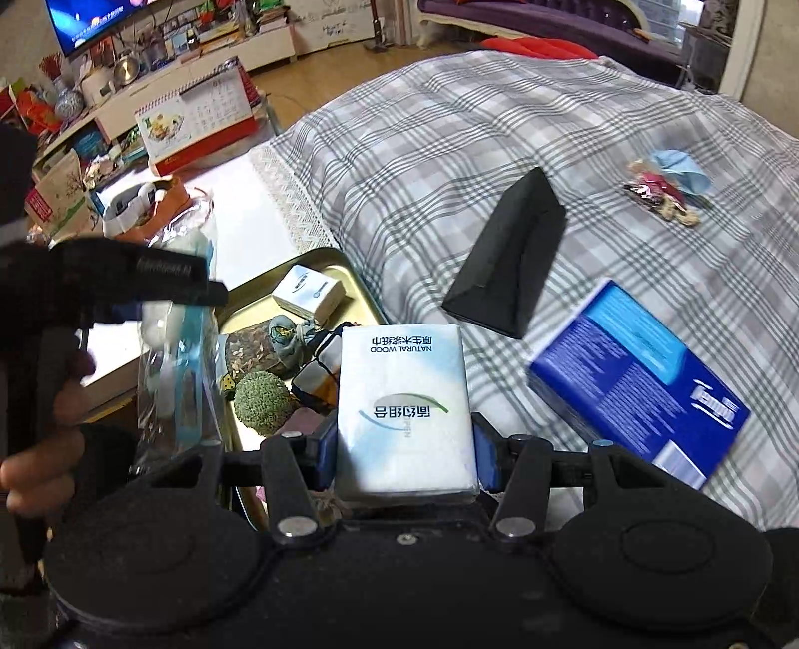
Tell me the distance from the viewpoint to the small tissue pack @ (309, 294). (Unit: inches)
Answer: About 15.6 inches.
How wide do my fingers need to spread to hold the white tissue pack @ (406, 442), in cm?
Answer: About 4.3 centimetres.
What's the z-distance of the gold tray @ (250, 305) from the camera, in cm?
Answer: About 43.9 centimetres.
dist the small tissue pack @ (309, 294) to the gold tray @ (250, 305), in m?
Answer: About 0.099 metres.
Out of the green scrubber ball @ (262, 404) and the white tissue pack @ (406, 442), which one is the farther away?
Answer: The green scrubber ball.
